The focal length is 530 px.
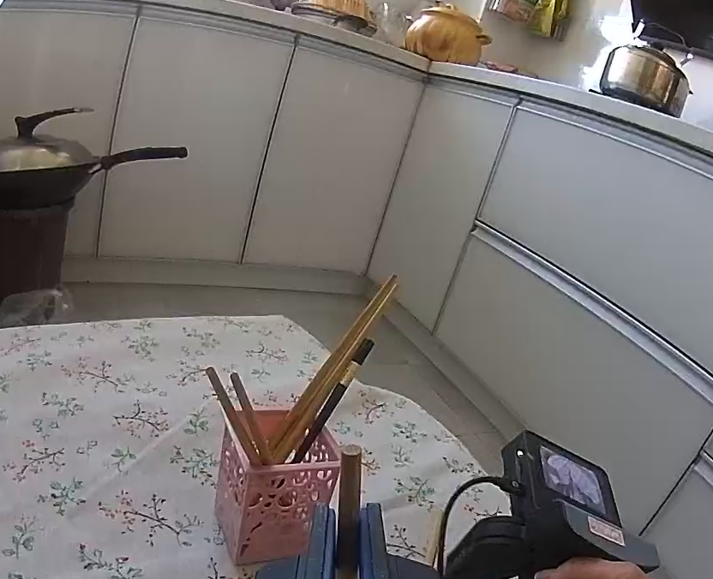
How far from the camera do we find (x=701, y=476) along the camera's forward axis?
2.272 feet

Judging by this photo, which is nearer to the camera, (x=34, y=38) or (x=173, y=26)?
(x=34, y=38)

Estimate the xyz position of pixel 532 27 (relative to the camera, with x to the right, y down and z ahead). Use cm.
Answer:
(61.8, -97.0, 167.1)

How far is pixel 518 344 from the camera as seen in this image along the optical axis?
3.611ft

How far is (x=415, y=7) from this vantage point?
184.6cm

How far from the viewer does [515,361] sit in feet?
3.630

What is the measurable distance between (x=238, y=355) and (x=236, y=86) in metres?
0.859

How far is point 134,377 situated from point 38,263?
61.1cm

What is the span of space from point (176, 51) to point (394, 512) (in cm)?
113.4

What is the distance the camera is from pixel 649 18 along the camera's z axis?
1246 millimetres

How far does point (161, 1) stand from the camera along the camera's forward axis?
3.465ft

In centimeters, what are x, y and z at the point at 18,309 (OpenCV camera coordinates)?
(-58.7, 0.9, 78.9)

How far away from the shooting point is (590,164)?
37.82 inches

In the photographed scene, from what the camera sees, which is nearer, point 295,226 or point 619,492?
point 619,492

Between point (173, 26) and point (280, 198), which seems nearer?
point (173, 26)

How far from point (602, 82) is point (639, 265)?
0.591 m

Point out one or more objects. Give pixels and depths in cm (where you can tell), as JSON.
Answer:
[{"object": "pink perforated holder", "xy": [270, 509], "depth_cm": 34.5}, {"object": "floral tablecloth", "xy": [26, 483], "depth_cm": 35.8}, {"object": "lidded wok", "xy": [43, 162], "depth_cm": 85.3}, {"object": "light wooden chopstick", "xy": [349, 483]}]

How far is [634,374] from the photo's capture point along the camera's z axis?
33.16 inches
